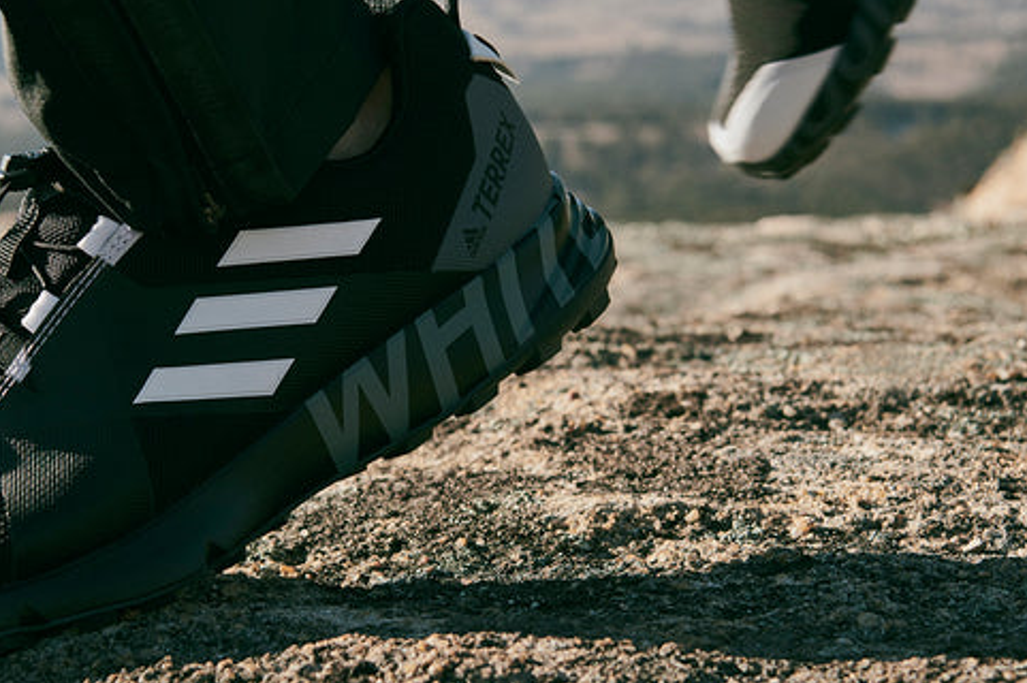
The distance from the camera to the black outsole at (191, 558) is 51.7 centimeters.
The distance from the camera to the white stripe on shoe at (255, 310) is 51.5 centimeters.
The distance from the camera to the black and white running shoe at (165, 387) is 51.5 centimeters.
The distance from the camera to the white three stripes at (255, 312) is 51.5 centimeters.
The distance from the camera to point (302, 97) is 48.6 centimeters.
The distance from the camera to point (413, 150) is 52.2 centimeters.
